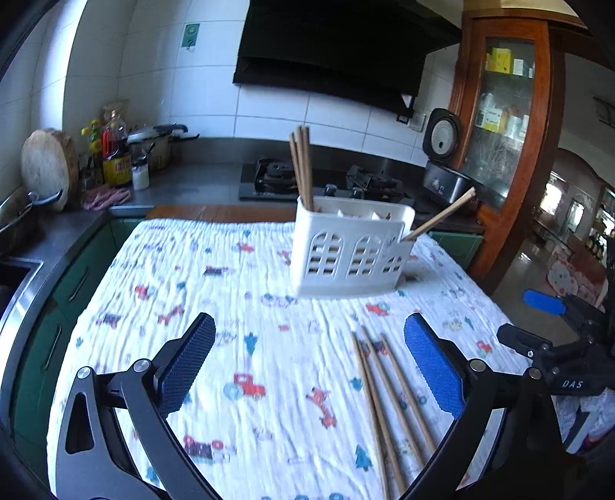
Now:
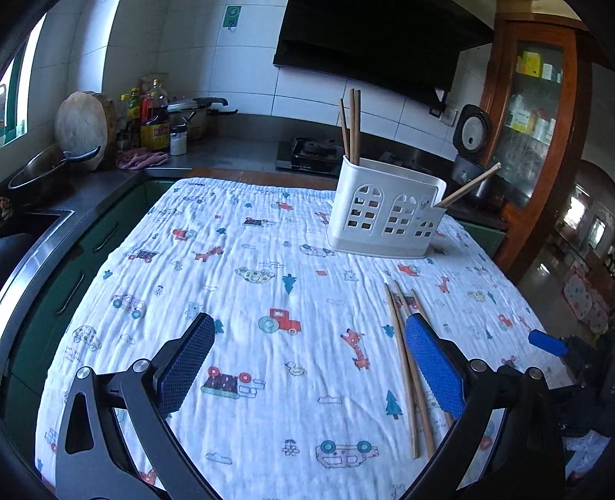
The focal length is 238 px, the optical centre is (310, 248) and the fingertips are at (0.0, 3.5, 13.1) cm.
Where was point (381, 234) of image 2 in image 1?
[345, 277]
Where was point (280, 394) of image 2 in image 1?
[251, 457]
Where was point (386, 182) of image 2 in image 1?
[346, 226]
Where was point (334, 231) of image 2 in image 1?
[295, 279]
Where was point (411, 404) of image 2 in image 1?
[381, 455]
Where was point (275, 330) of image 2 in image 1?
[240, 397]
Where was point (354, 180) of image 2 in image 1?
[310, 228]
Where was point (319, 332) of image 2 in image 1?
[284, 394]
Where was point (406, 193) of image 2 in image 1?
[369, 234]
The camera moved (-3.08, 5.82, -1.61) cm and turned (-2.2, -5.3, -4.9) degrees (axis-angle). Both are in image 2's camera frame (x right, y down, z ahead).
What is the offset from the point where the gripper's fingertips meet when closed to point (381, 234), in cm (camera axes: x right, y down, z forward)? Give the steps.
In image 1: (345, 277)
Lens distortion: small
Without the rotation = (345, 277) rotated by (2.2, 5.3, 4.9) degrees = (365, 272)
Parallax in y = 272 - 234 = 38 px
Pixels from centre = 272 - 248 = 24 px
Depth = (focal length × move down - pixels from centre × move ahead) / parallax = (238 × 5.82 - 24 × (-1.61)) / 38 = (1385.16 - (-38.64)) / 38 = 1423.8 / 38 = 37.5 cm
Right of the camera ≈ 11.6 cm
Down from the camera ≈ -2.3 cm
Offset = (right, down, depth) - fingertips = (11.6, -2.3, 37.5) - (0.0, 3.5, 13.1) = (11.6, -5.8, 24.4) cm
Between the fingers? no
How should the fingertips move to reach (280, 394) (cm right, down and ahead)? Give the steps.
In image 1: (251, 457)
Lens distortion: too large to triangulate
Depth by eye ≈ 18.4 cm
Right of the camera ≈ -2.7 cm
Down from the camera ≈ 13.1 cm
Offset = (right, down, depth) - fingertips = (-2.7, 13.1, 18.4) - (0.0, 3.5, 13.1) = (-2.7, 9.6, 5.3) cm
Between the fingers? no
